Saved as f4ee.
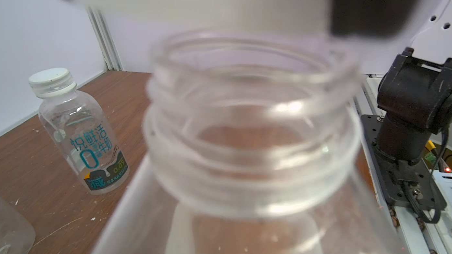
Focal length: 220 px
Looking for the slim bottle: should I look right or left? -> left
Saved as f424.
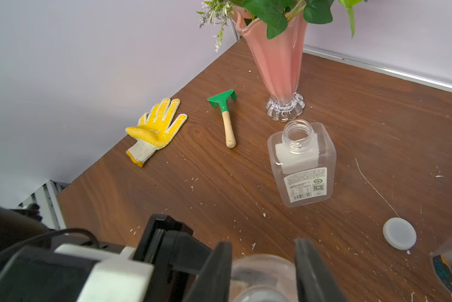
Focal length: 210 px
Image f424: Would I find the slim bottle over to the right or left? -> right
